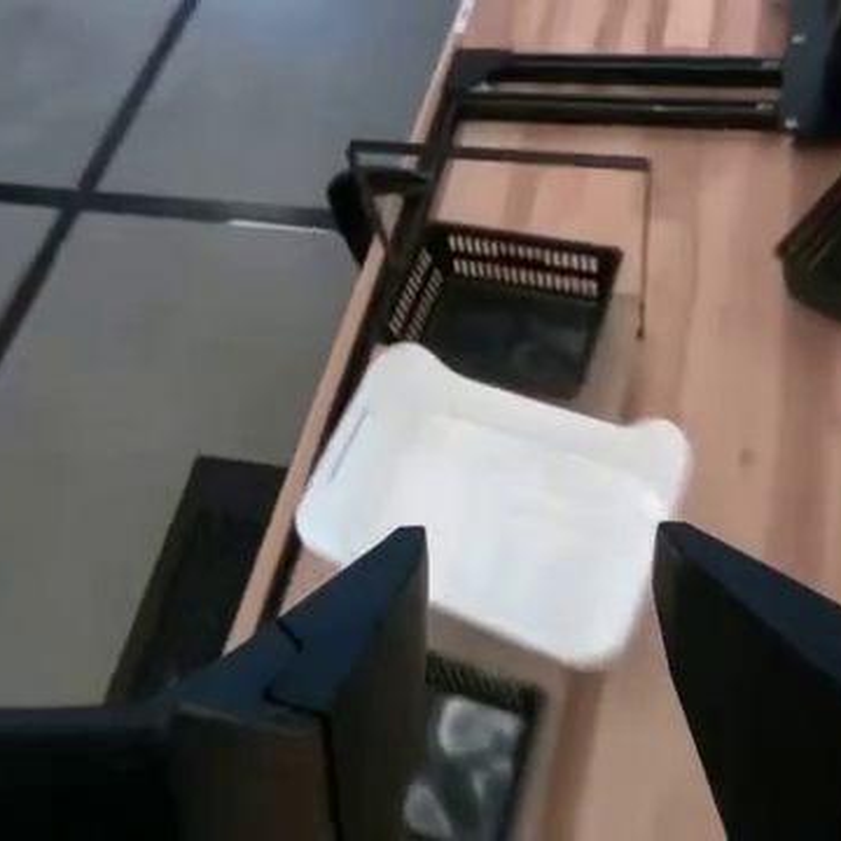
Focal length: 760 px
gap fingertips the white basket at (498, 503) ... 371 mm
